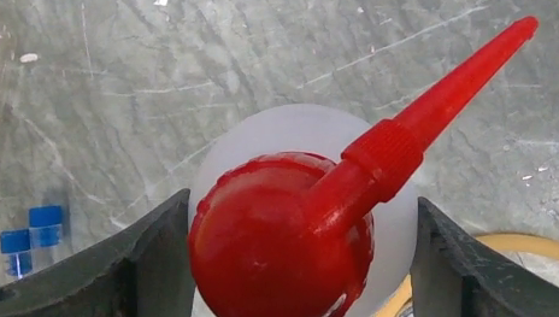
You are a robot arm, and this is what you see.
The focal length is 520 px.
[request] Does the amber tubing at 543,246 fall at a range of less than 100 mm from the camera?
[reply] No
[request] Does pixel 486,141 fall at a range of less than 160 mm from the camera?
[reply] No
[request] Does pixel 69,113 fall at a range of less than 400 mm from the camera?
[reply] Yes
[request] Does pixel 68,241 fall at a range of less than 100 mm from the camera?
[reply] No
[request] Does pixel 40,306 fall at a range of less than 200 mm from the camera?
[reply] Yes
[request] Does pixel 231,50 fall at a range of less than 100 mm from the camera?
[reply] No
